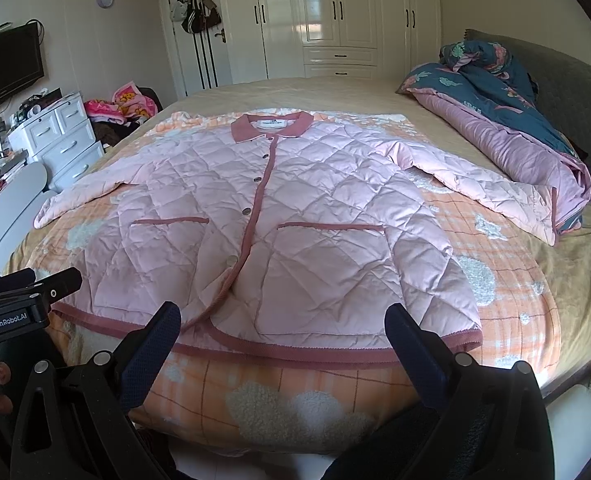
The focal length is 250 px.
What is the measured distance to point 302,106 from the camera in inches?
35.60

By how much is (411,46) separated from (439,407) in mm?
3104

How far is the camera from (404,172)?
44.0 centimetres

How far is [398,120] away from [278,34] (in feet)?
7.091

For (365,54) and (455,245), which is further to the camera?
(365,54)

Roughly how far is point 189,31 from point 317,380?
3666 mm

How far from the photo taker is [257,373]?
22.3 cm

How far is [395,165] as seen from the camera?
17.59 inches

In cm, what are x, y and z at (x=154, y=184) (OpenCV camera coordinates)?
(-29.3, -11.5, 45.6)

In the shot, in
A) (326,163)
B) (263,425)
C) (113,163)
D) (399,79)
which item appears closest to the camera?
(263,425)

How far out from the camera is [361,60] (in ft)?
6.991

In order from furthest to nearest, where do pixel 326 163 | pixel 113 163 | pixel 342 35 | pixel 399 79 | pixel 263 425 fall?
pixel 399 79, pixel 342 35, pixel 113 163, pixel 326 163, pixel 263 425

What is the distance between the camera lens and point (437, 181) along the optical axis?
0.447m

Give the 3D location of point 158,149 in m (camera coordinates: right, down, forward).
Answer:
(-0.376, -0.251, 0.589)

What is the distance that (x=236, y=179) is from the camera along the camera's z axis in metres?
0.448

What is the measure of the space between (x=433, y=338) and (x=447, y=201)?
16.10 inches

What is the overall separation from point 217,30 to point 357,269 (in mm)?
3400

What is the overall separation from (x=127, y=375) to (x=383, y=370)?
23.0 cm

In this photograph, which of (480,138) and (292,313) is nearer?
(292,313)

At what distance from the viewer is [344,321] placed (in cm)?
22.7

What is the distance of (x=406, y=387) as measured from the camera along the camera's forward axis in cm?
20.2

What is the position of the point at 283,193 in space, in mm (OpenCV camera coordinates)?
(-19, -75, 402)
